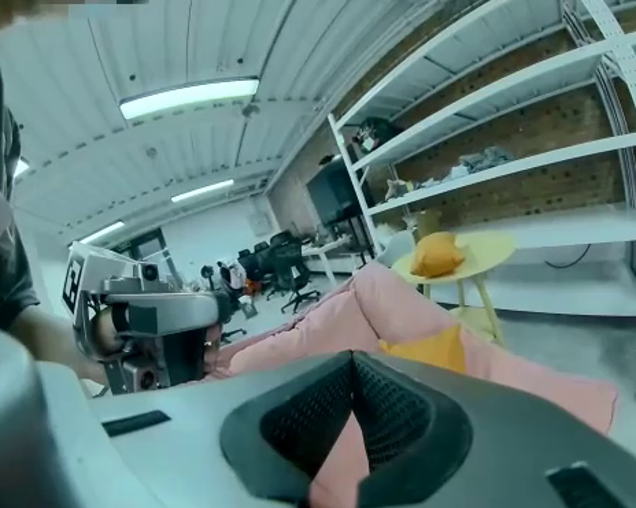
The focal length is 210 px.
The spot at pixel x=291, y=293 sits 4.25 metres from the camera.
The spot at pixel x=229, y=200 lies at roughly 5.65 metres from the camera.
Taking the spot at pixel x=287, y=102 as the reference, the spot at pixel x=170, y=252 is farther away by 2.52 metres.
The depth of the spot at pixel x=281, y=330 is 0.53 metres.
